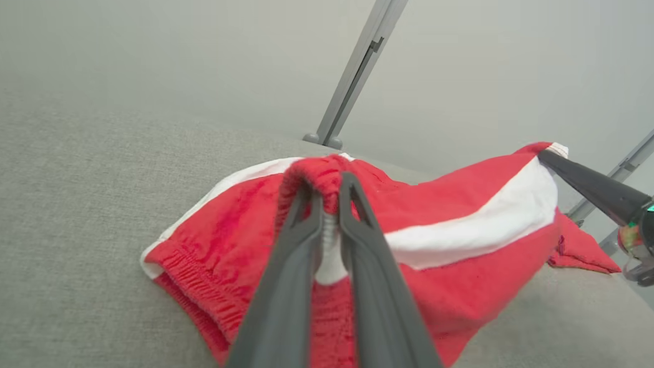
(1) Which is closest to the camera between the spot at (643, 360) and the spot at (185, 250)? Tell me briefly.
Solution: The spot at (185, 250), I think.
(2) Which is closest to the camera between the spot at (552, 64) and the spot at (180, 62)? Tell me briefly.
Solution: The spot at (180, 62), I think.
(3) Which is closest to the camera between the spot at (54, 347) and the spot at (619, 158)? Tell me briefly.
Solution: The spot at (54, 347), I think.
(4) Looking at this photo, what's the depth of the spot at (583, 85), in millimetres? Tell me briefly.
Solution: 774 mm from the camera.
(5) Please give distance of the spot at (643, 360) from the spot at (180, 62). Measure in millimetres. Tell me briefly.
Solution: ~839 mm
